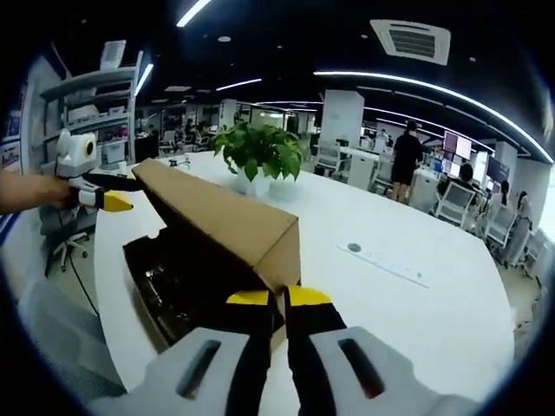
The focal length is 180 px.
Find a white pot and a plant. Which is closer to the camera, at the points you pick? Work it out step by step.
White pot: at (255, 188), depth ≈ 72.1 cm
Plant: at (270, 147), depth ≈ 63.2 cm
Comparison: 63.2 < 72.1
Answer: plant
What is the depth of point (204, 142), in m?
5.302
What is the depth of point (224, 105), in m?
5.650
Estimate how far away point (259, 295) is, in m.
0.088
